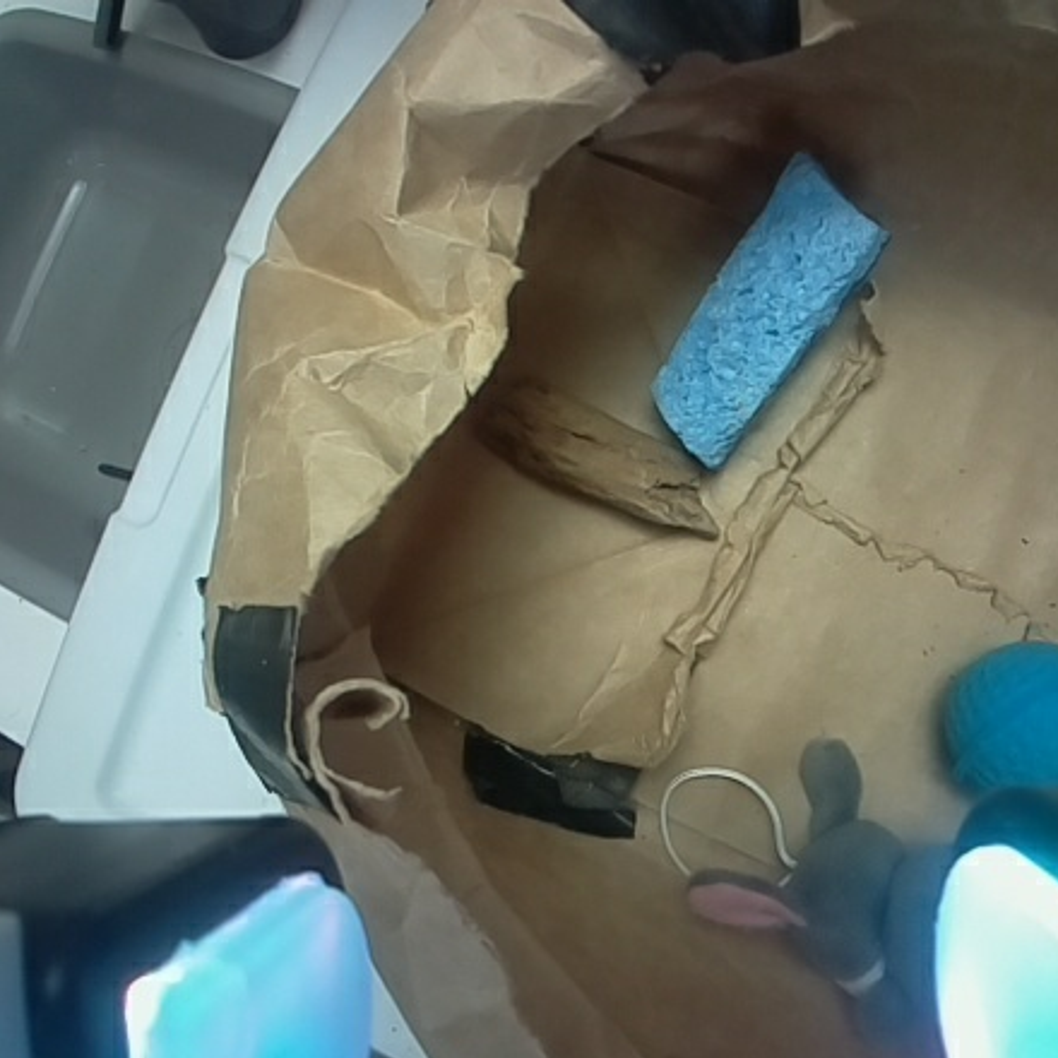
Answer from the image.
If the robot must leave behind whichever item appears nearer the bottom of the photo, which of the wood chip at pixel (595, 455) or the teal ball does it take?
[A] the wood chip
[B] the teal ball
A
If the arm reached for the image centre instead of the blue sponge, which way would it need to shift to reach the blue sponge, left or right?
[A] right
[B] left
A
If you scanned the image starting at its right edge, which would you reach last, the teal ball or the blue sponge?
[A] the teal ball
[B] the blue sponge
B
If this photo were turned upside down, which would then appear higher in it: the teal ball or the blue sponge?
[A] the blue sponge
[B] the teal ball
B
